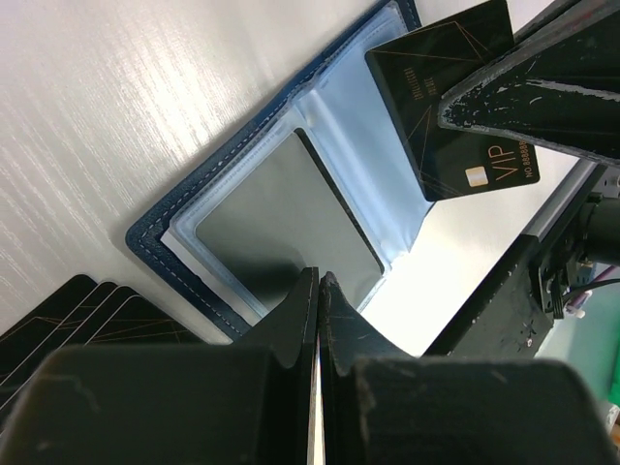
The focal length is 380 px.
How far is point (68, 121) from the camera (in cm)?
10.3
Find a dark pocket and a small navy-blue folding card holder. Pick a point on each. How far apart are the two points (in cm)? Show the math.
Dark pocket: pixel (281, 229), depth ≈ 14.7 cm
Small navy-blue folding card holder: pixel (325, 107), depth ≈ 15.2 cm
Difference in the image plane ≈ 5.2 cm
Depth difference = 15.2 - 14.7 = 0.5 cm
Total distance = sqrt(difference in the image plane^2 + depth difference^2) = sqrt(5.2^2 + 0.5^2) = 5.2 cm
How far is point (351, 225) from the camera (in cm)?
17.0
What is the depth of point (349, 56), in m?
0.156
